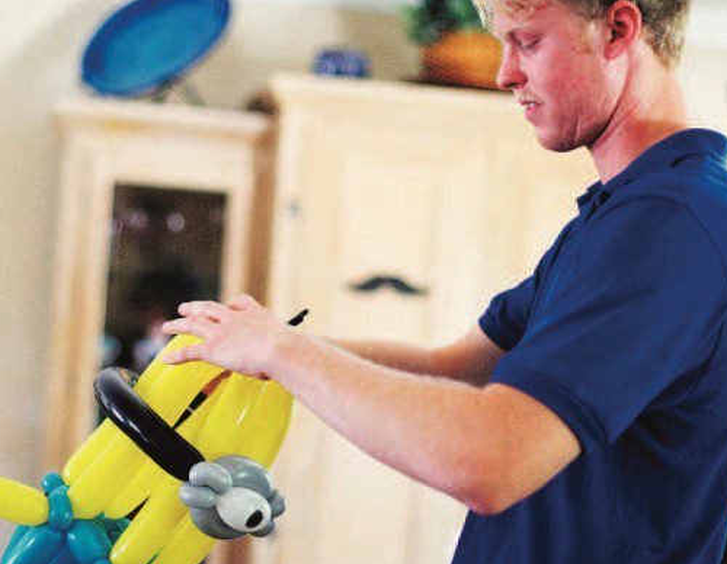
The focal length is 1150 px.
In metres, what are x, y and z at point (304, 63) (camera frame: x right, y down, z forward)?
(-0.19, -0.71, 3.75)

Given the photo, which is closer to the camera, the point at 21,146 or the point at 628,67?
the point at 628,67

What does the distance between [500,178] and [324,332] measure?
653mm

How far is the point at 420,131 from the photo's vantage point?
125 inches

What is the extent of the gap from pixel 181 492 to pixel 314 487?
204 centimetres

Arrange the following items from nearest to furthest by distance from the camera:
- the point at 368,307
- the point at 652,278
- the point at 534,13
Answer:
1. the point at 652,278
2. the point at 534,13
3. the point at 368,307

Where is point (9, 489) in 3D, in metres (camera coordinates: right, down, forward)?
(-0.35, 0.20, 1.11)

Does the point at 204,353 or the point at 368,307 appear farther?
the point at 368,307

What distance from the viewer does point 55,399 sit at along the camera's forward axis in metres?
3.15

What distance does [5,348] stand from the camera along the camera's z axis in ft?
11.6

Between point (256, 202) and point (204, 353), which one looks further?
point (256, 202)

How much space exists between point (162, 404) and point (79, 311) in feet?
6.95

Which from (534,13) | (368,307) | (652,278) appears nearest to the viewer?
(652,278)

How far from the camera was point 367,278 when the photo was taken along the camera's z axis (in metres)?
3.15

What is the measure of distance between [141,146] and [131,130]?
5 cm

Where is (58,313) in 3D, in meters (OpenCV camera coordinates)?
(-0.85, 0.09, 3.16)

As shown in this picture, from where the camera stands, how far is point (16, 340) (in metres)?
3.54

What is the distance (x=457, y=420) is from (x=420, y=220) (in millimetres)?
2349

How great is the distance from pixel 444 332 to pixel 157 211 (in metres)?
0.88

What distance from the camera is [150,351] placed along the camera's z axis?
326cm

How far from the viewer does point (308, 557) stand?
3.06 m

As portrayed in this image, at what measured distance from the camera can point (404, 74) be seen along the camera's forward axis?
380 cm

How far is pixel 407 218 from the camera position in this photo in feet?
10.4
